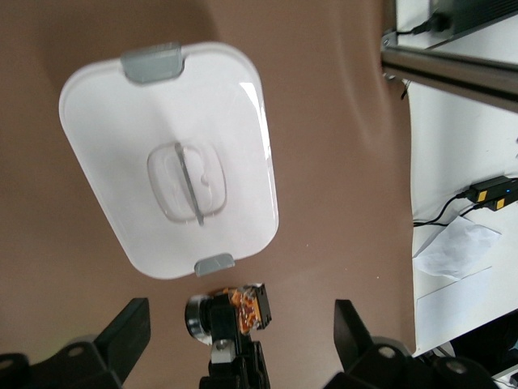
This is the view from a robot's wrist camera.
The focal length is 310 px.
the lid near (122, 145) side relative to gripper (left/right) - left
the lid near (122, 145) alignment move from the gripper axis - left 6.2 in, up 4.2 in
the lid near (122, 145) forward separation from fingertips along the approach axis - 8.8 in
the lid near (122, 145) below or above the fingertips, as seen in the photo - above
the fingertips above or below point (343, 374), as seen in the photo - above
